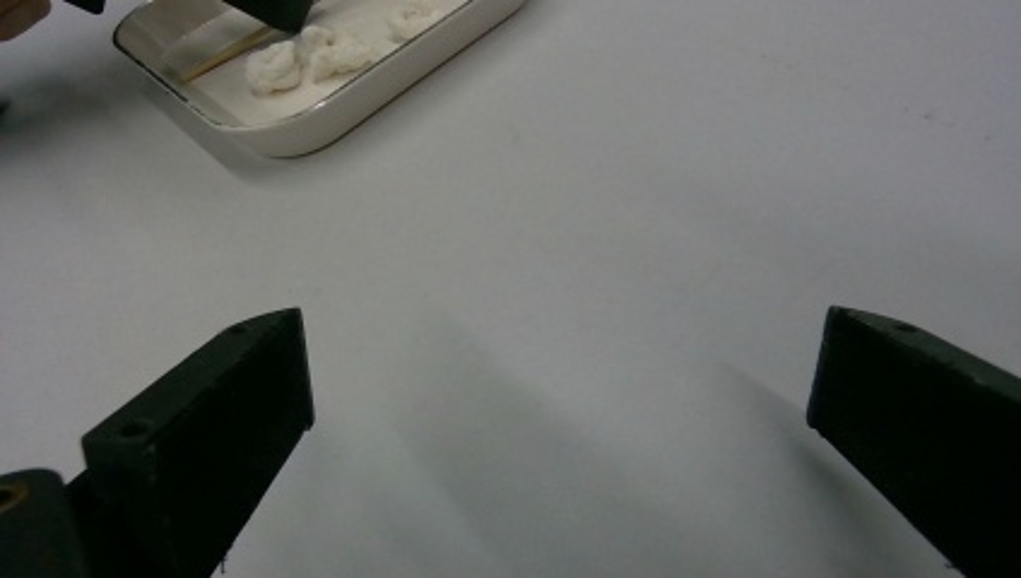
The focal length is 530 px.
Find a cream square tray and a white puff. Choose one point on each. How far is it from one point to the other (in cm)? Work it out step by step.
Cream square tray: at (285, 124), depth ≈ 16.6 cm
White puff: at (270, 66), depth ≈ 19.7 cm
Gap across the image ≈ 3.7 cm
Depth gap = 19.7 - 16.6 = 3.1 cm
Total distance = √(gap across the image² + depth gap²) = √(3.7² + 3.1²) = 4.8 cm
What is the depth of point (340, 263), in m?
0.151
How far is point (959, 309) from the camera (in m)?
0.112
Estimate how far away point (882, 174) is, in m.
0.137
